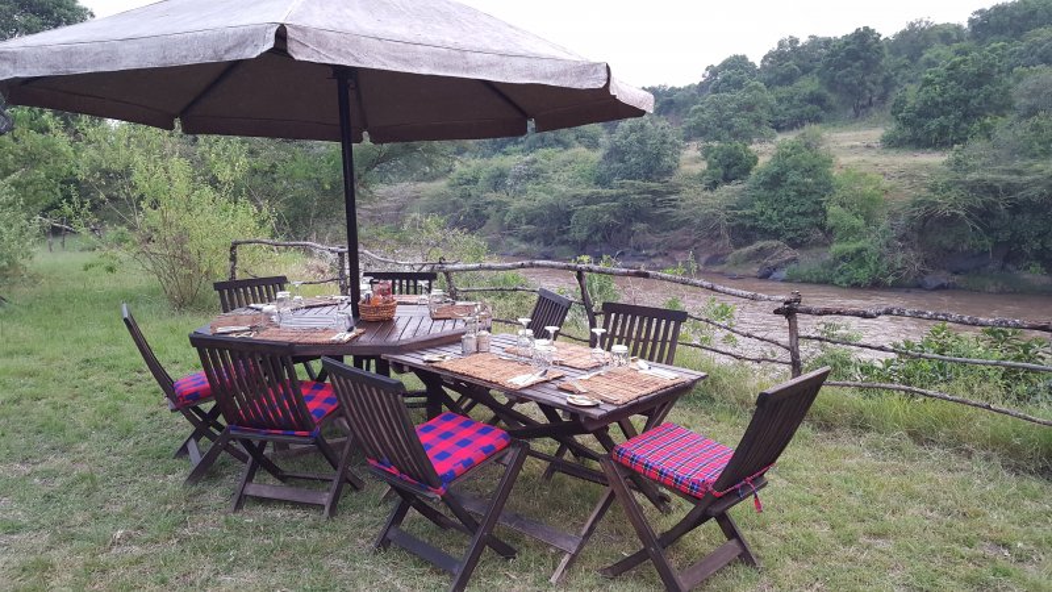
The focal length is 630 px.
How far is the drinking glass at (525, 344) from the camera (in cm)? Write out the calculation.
Edges: (526, 327), (523, 358)
Real size: about 14.7 cm
Apparent size = sqrt((526 - 523)^2 + (358 - 327)^2) = 31 px
Distance = focal length * real size / apparent size = 630 * 14.7 / 31 = 298.7 cm
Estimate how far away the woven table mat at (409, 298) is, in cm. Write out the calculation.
Edges: (395, 299), (427, 299)
Real size: about 22.6 cm
Apparent size = 427 - 395 = 32 px
Distance = focal length * real size / apparent size = 630 * 22.6 / 32 = 444.9 cm
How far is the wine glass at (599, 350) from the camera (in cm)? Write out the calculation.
Edges: (599, 327), (600, 367)
Real size: about 19.8 cm
Apparent size = sqrt((600 - 599)^2 + (367 - 327)^2) = 40 px
Distance = focal length * real size / apparent size = 630 * 19.8 / 40 = 311.9 cm
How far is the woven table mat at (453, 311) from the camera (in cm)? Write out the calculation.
Edges: (429, 312), (477, 309)
Real size: about 28.8 cm
Apparent size = sqrt((477 - 429)^2 + (312 - 309)^2) = 48 px
Distance = focal length * real size / apparent size = 630 * 28.8 / 48 = 378.0 cm
